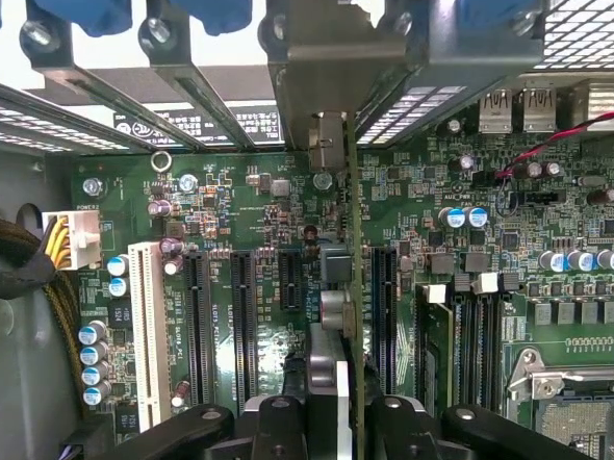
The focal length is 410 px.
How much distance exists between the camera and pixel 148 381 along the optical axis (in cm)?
17.0

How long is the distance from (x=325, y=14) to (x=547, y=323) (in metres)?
0.168

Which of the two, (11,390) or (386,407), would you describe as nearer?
(386,407)

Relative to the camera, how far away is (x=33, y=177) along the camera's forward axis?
0.536 ft

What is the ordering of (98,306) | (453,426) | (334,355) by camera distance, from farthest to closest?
1. (98,306)
2. (334,355)
3. (453,426)

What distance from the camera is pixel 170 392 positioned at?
180 mm

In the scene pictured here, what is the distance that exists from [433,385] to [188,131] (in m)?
0.139

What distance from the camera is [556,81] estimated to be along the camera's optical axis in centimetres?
15.1

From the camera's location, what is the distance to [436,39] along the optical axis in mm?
70

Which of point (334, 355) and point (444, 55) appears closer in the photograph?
point (444, 55)

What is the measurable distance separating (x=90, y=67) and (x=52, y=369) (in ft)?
0.482

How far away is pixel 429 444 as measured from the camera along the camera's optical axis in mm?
83

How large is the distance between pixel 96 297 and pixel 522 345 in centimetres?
19.4

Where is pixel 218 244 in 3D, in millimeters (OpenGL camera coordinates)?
(-39, -6, -180)

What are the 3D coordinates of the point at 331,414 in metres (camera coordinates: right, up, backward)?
(0.007, -0.049, -0.108)

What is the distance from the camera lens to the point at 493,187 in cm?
18.1

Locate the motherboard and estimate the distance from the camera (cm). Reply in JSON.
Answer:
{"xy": [231, 210], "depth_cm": 17.9}

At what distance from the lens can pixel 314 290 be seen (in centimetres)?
18.2
